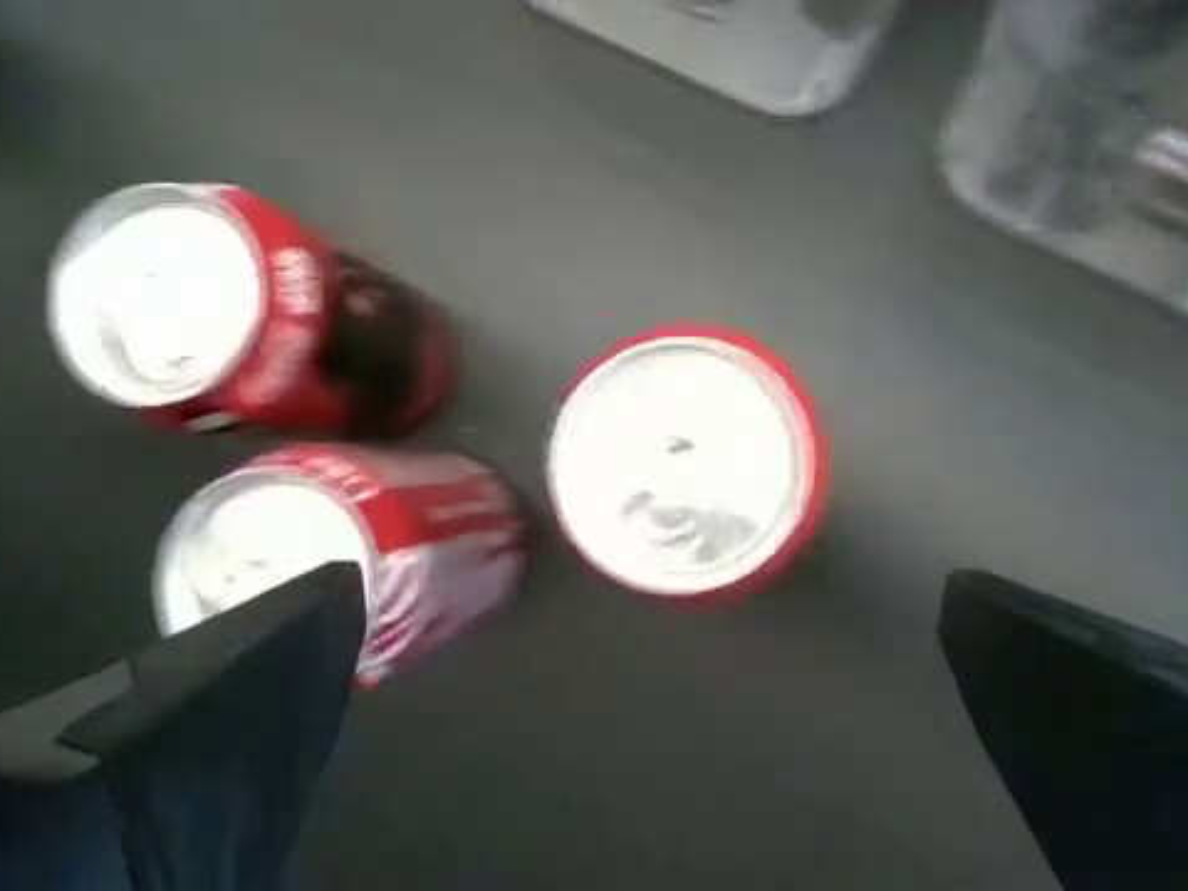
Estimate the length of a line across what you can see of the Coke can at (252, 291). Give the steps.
Actual size ≈ 5.8 cm
Edges: (248, 421), (255, 196)
Size in the image = √((255 - 248)² + (421 - 196)²) = 225 px
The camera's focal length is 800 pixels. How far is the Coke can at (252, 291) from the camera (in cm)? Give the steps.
Distance from the camera = focal length · actual size / size in the image = 800 · 5.8 / 225 = 20.6 cm
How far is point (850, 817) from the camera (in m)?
0.28
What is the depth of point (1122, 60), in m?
0.27
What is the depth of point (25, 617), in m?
0.35
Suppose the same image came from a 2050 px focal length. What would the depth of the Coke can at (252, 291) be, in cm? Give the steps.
Distance from the camera = focal length · actual size / size in the image = 2050 · 5.8 / 225 = 52.8 cm
